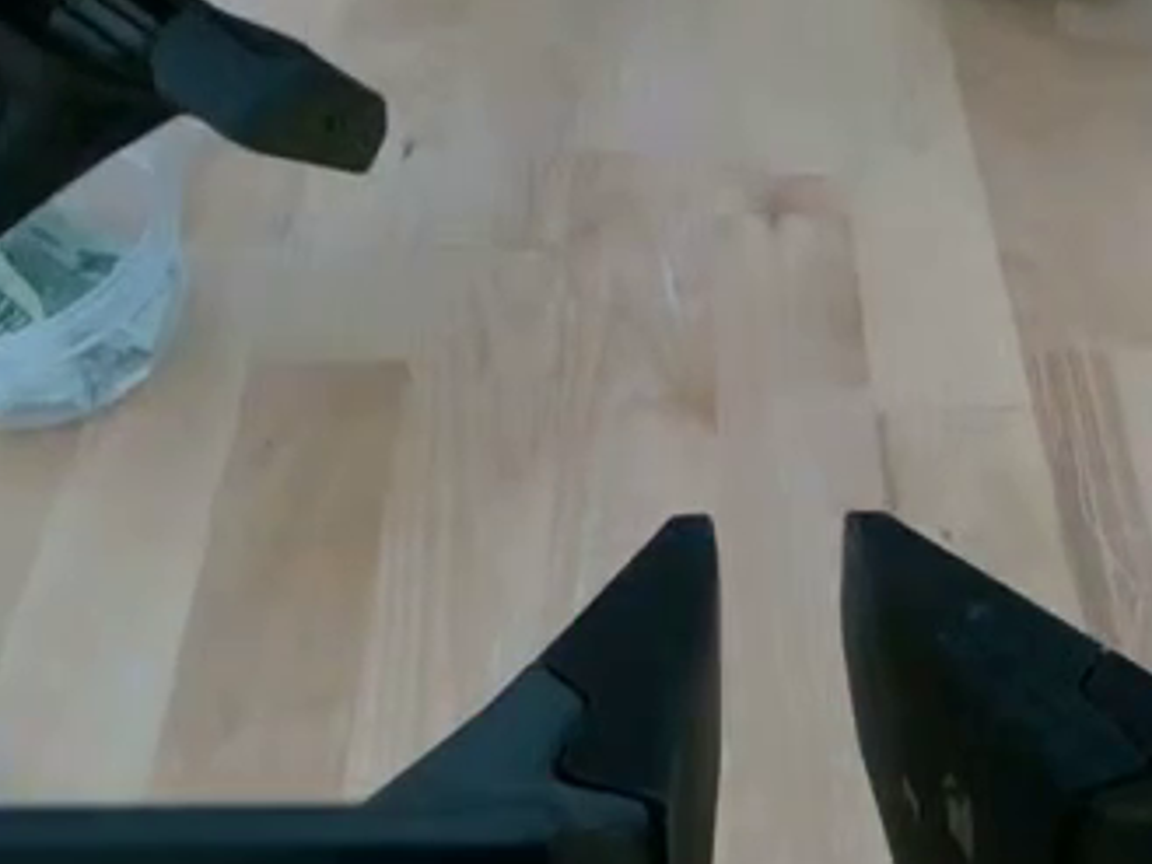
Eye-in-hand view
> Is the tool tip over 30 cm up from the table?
no
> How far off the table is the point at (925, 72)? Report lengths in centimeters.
Its height is 0.0 cm.
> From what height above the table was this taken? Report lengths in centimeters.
The camera is at 27.8 cm.
